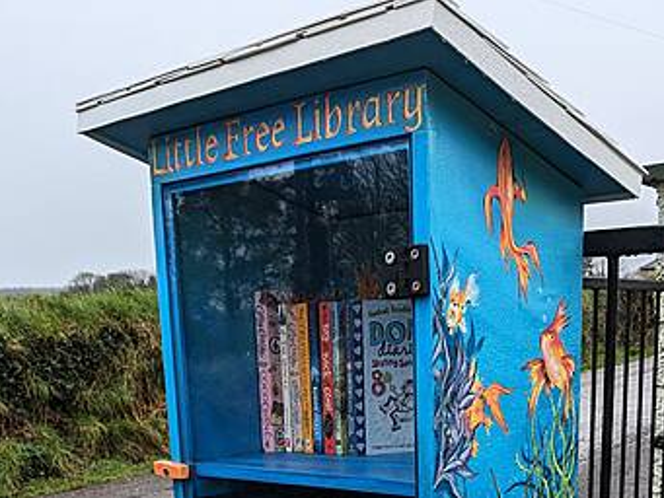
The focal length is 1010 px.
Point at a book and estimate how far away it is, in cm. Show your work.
Location: (267, 368)
Edges: (263, 292), (269, 452)
Size in pixels = sqrt((269 - 263)**2 + (452 - 292)**2) = 160 px
Real size ~ 21.6 cm
Depth = focal length * real size / size in pixels = 1010 * 21.6 / 160 = 136.3 cm
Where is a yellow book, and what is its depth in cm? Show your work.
Location: (304, 376)
Edges: (300, 304), (308, 452)
Size in pixels = sqrt((308 - 300)**2 + (452 - 304)**2) = 148 px
Real size ~ 19.6 cm
Depth = focal length * real size / size in pixels = 1010 * 19.6 / 148 = 133.8 cm
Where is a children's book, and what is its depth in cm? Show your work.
Location: (388, 376)
Edges: (386, 300), (390, 452)
Size in pixels = sqrt((390 - 386)**2 + (452 - 300)**2) = 152 px
Real size ~ 19.3 cm
Depth = focal length * real size / size in pixels = 1010 * 19.3 / 152 = 128.2 cm
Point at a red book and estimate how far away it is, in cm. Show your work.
Location: (328, 380)
Edges: (324, 302), (330, 454)
Size in pixels = sqrt((330 - 324)**2 + (454 - 302)**2) = 152 px
Real size ~ 19.7 cm
Depth = focal length * real size / size in pixels = 1010 * 19.7 / 152 = 130.9 cm
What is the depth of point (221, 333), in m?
1.33
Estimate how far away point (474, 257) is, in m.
1.05
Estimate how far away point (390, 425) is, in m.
1.28
